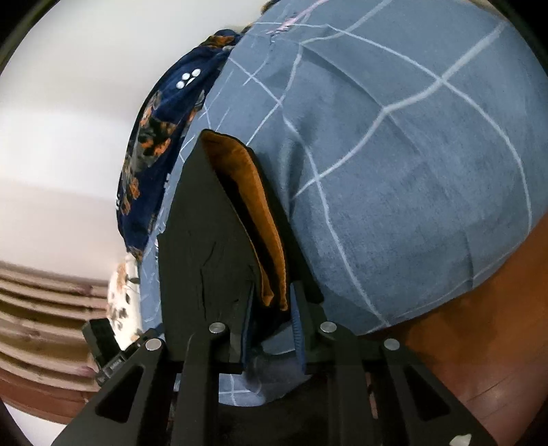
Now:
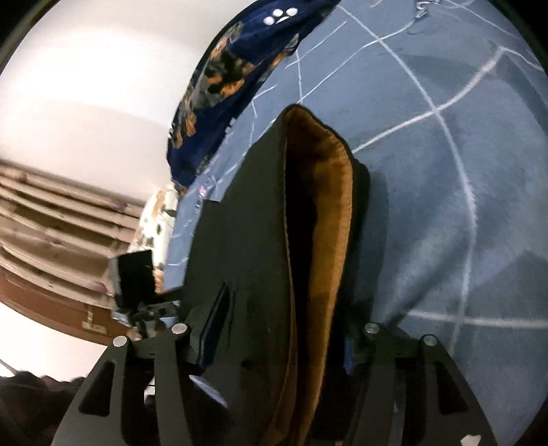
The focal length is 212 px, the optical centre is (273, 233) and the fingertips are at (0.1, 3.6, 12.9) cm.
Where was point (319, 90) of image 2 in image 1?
[222, 125]
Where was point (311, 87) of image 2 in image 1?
[217, 125]
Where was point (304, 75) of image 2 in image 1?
[211, 120]
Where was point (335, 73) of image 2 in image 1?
[229, 109]
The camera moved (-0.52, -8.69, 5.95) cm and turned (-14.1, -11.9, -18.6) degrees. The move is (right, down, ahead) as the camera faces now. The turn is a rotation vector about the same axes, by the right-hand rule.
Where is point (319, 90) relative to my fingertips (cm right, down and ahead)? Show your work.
Same point in image 1: (222, 125)
Lens distortion: too large to triangulate
Depth ≈ 18.0 cm
Right of the camera ≈ 4.9 cm
Down from the camera ≈ -14.9 cm
Offset = (right, down, depth) - fingertips = (4.9, -14.9, 18.0) - (0.1, 3.6, 12.9) = (4.8, -18.5, 5.1) cm
Is that point where the fingertips would close? no
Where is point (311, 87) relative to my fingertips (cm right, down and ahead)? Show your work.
Same point in image 1: (217, 125)
Lens distortion: too large to triangulate
Depth ≈ 19.5 cm
Right of the camera ≈ 4.4 cm
Down from the camera ≈ -16.6 cm
Offset = (right, down, depth) - fingertips = (4.4, -16.6, 19.5) - (0.1, 3.6, 12.9) = (4.3, -20.2, 6.6) cm
Is that point where the fingertips would close? no
